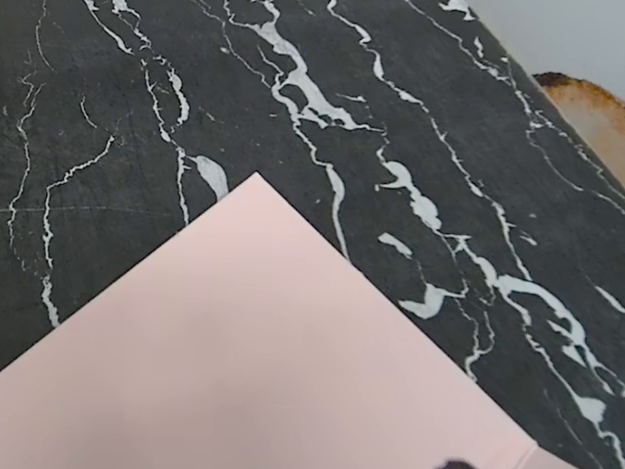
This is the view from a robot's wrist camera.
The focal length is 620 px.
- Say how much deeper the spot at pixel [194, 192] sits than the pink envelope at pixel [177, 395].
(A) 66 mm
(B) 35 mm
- (B) 35 mm
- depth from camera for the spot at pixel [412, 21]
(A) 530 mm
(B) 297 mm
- (B) 297 mm
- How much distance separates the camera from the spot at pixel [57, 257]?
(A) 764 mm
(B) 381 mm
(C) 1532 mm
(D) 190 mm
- (D) 190 mm
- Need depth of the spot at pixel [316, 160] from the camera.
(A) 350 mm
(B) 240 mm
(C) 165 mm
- (B) 240 mm
